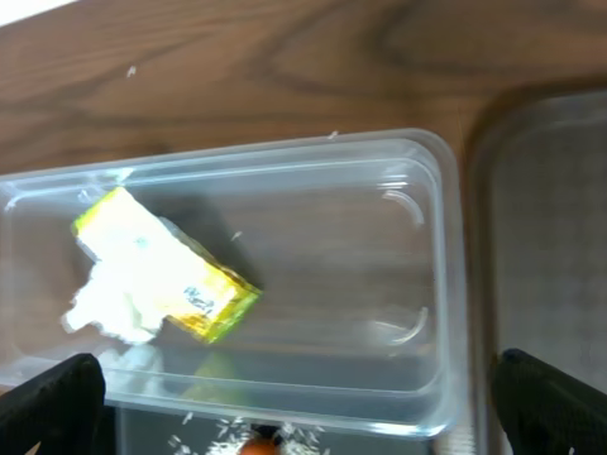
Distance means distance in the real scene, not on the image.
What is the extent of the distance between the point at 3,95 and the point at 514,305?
0.486 m

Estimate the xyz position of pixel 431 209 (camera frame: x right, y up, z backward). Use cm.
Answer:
(8.3, 1.2, -26.7)

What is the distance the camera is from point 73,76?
0.370 metres

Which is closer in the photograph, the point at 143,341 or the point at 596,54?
the point at 596,54

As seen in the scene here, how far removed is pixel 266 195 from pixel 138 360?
17.2 centimetres

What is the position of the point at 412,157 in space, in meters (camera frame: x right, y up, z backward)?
(0.049, 0.032, -0.186)

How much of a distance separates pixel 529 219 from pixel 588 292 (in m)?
0.052

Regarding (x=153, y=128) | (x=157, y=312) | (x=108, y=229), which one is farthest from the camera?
(x=153, y=128)

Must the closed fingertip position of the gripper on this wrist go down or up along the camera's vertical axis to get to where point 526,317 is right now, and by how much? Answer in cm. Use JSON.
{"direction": "down", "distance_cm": 2.1}

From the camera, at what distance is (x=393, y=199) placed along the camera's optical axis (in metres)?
0.275

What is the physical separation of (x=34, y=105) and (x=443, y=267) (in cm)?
40.2

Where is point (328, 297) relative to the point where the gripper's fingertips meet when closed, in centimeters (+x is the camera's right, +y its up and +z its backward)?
(1.9, -1.5, -19.3)

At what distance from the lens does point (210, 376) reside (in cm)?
31.7

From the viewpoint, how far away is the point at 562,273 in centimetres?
24.2

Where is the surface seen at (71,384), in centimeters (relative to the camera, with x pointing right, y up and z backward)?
(-4.7, -3.2, -8.2)

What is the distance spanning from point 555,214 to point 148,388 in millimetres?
268

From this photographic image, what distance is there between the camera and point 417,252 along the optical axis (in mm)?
269

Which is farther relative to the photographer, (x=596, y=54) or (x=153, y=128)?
(x=153, y=128)

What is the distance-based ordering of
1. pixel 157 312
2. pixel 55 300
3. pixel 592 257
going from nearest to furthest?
pixel 592 257 → pixel 157 312 → pixel 55 300

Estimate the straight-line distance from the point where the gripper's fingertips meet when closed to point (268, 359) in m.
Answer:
0.216

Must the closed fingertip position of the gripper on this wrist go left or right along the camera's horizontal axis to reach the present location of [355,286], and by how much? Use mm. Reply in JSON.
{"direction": "right", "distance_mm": 38}

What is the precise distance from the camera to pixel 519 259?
0.820 feet

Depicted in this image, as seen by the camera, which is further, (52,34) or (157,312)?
(52,34)

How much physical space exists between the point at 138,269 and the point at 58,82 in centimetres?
22.1

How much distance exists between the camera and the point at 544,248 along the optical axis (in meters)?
0.246

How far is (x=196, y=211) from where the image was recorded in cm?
32.3

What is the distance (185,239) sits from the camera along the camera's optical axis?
28.9 centimetres
